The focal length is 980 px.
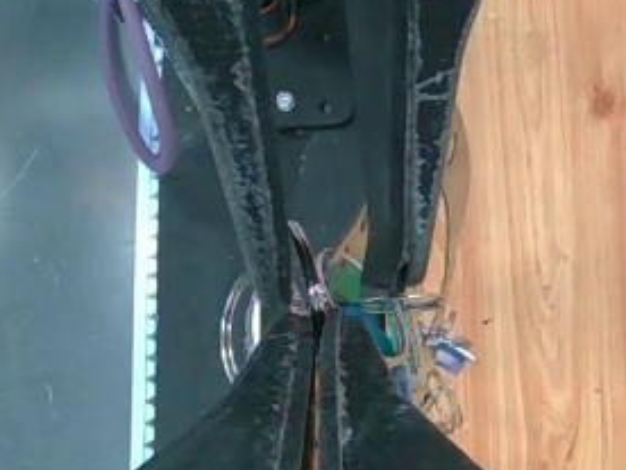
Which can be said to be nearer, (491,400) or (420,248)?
(420,248)

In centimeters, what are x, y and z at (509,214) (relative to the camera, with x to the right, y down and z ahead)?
(10.0, -1.1, 49.5)

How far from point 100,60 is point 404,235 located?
1.475 feet

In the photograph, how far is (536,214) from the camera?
49.3 centimetres

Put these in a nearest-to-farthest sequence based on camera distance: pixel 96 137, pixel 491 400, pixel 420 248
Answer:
1. pixel 420 248
2. pixel 491 400
3. pixel 96 137

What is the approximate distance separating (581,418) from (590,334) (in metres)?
0.041

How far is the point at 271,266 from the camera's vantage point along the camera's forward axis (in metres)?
0.127

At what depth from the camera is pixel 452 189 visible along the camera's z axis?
1.648ft

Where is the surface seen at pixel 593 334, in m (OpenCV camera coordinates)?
(0.137, 0.049, 0.477)

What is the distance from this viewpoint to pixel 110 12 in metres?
0.548

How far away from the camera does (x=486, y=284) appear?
49.0cm

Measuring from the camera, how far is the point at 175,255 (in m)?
0.516

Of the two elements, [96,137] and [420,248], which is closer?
[420,248]

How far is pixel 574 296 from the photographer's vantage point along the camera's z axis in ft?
1.582

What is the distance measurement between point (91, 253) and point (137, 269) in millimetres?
28

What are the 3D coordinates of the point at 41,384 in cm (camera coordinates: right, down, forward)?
(-14.3, 7.9, 51.5)

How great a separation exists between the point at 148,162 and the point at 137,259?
0.053m

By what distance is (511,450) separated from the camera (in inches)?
18.63

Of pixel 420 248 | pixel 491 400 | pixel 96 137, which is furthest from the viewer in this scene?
pixel 96 137

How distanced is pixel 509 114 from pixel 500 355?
0.124m

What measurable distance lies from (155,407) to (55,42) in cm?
21.6

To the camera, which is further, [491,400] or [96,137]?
[96,137]

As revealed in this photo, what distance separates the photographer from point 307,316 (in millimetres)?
136
